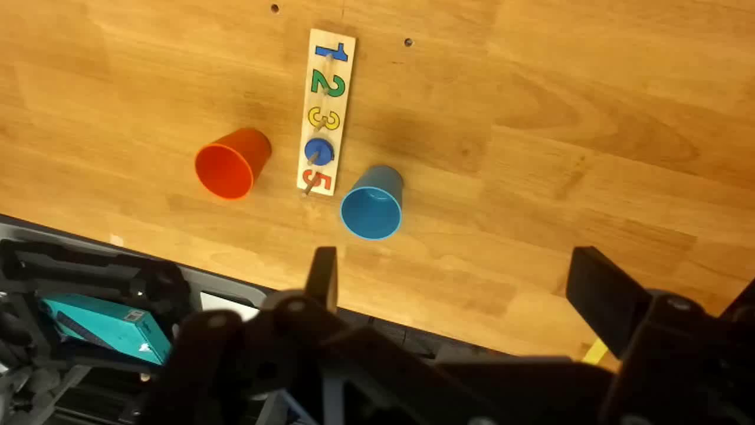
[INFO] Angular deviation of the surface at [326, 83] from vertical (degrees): 88
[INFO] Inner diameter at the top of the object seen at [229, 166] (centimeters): 7
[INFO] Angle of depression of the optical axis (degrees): 56
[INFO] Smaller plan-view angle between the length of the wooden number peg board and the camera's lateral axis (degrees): 80
